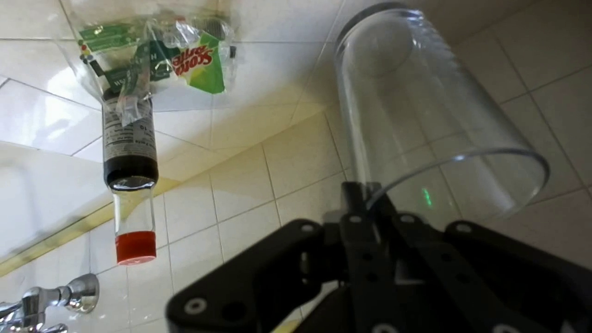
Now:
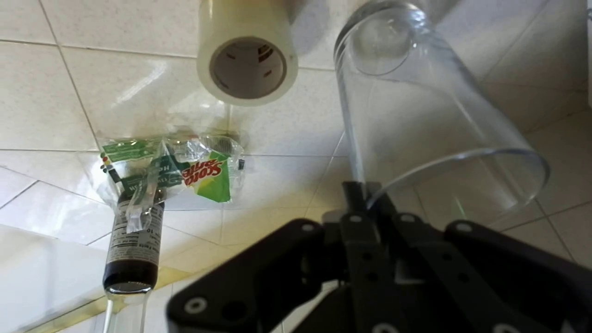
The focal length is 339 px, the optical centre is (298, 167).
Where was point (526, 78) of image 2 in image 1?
out of view
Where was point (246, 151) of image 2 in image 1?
[236, 36]
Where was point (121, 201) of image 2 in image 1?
[107, 99]
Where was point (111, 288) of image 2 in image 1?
[114, 185]
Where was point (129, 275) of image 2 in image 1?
[130, 171]
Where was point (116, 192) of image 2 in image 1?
[100, 88]
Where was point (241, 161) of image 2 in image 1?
[232, 48]
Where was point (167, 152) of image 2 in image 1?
[154, 37]
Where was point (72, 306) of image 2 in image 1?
[62, 225]
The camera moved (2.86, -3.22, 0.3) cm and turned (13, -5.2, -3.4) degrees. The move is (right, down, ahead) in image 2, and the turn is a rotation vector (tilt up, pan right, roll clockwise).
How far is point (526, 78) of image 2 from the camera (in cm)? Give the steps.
Match in image 1: out of view, so can't triangulate
Depth ≈ 30.6 cm
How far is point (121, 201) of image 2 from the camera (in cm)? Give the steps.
Match in image 1: (107, 99)
Lens distortion: small
With the camera's turn undone = (107, 99) rotated by (-13, 5.2, 3.4) degrees = (151, 169)
Shift in y = 169 - 201 = -32 px
Pixels from centre = 169 - 167 = 2 px
Depth = (focal length * move down - pixels from centre * move ahead) / shift = (339 * (-3.22) - 2 * 0.3) / (-32) = (-1091.58 - 0.6) / (-32) = -1092.18 / (-32) = 34.1 cm
